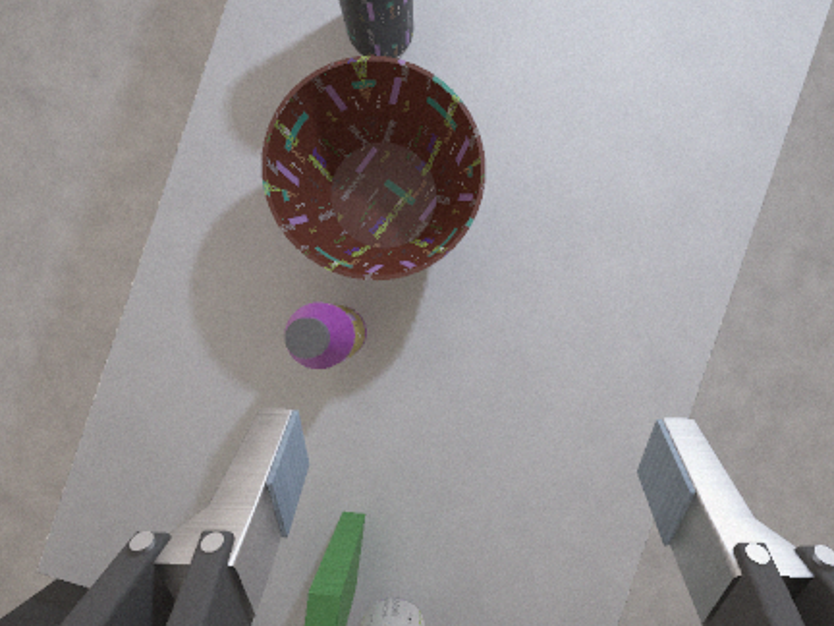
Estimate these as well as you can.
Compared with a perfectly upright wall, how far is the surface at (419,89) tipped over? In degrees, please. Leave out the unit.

16

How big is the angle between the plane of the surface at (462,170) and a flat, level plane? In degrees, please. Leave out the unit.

69

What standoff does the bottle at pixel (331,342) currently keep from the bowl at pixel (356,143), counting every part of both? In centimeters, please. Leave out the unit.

2.6

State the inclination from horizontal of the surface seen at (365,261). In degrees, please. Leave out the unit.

68

